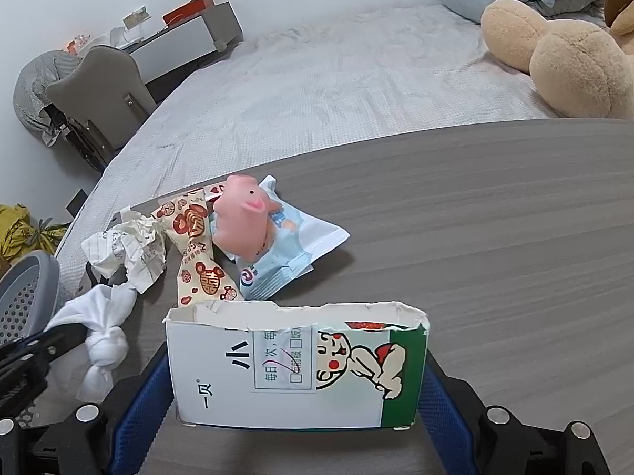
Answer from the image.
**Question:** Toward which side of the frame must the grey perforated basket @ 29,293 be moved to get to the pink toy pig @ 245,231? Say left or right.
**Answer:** right

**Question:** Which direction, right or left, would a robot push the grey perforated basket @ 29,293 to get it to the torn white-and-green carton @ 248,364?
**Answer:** right

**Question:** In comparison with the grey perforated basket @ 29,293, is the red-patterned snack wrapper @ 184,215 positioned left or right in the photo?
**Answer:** right

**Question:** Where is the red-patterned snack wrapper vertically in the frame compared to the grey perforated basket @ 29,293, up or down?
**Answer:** up

